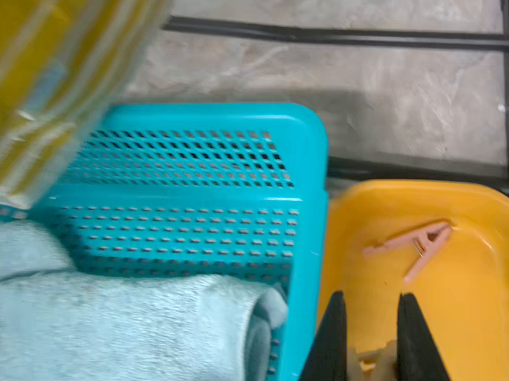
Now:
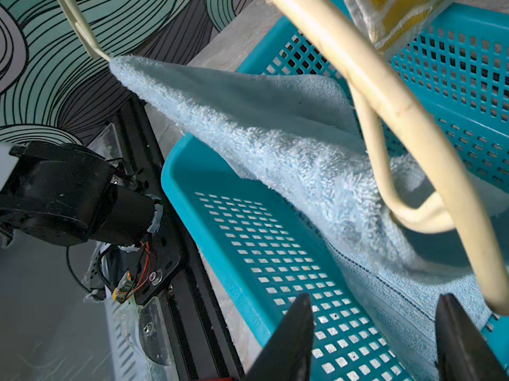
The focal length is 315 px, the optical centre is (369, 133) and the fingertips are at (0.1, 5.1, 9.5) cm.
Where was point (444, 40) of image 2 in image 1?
[125, 136]
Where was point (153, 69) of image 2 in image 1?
out of view
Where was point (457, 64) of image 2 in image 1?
[152, 154]
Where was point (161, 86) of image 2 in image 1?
out of view
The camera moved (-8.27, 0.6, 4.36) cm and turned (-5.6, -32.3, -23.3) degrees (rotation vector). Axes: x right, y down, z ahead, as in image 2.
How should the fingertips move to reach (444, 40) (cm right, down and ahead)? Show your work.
In image 1: (125, 136)
Lens distortion: small
Corrected for the turn = (125, 136) rotated by (5.6, 32.3, 23.3) degrees = (353, 61)
Shift in x = 353 - 444 = -91 px
Pixels from centre = 353 - 369 = -16 px
Depth = (focal length × move right - pixels from centre × move ahead) / shift = (315 × (-8.27) - (-16) × 4.36) / (-91) = (-2605.05 - (-69.76)) / (-91) = -2535.29 / (-91) = 27.9 cm
Right of the camera ≈ 6.7 cm
Down from the camera ≈ -7.7 cm
Offset = (right, down, depth) - fingertips = (6.7, -7.7, 27.9) - (0.1, 5.1, 9.5) = (6.6, -12.8, 18.4) cm
Between the fingers? no
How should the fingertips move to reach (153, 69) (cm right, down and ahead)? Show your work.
In image 1: out of view, so can't triangulate
Estimated depth ≈ 22.4 cm
Right of the camera ≈ -15.4 cm
Down from the camera ≈ -4.3 cm
Offset = (right, down, depth) - fingertips = (-15.4, -4.3, 22.4) - (0.1, 5.1, 9.5) = (-15.5, -9.4, 12.9) cm
Between the fingers? no
